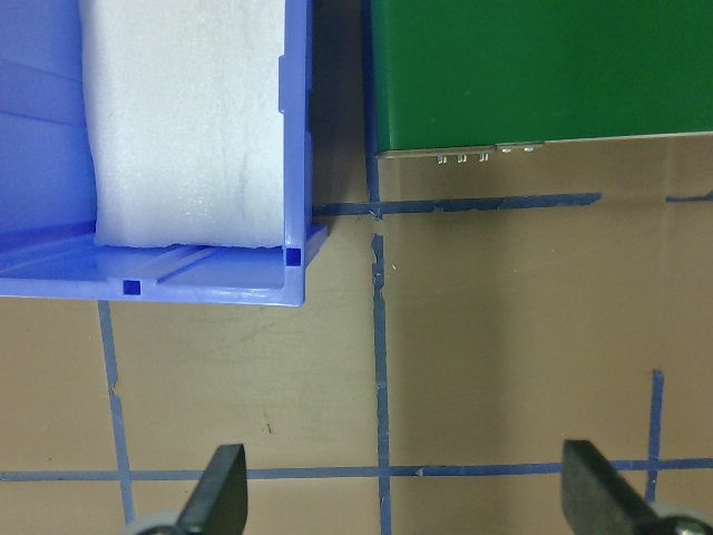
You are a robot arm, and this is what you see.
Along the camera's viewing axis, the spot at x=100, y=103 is 15.3 inches out.
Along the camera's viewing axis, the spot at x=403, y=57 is 13.3 inches out.
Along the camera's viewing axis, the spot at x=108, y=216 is 15.8 inches out.
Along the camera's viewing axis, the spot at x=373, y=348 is 17.7 inches out.
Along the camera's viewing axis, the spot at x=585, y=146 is 16.3 inches out.
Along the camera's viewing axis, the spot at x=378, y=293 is 17.4 inches out.
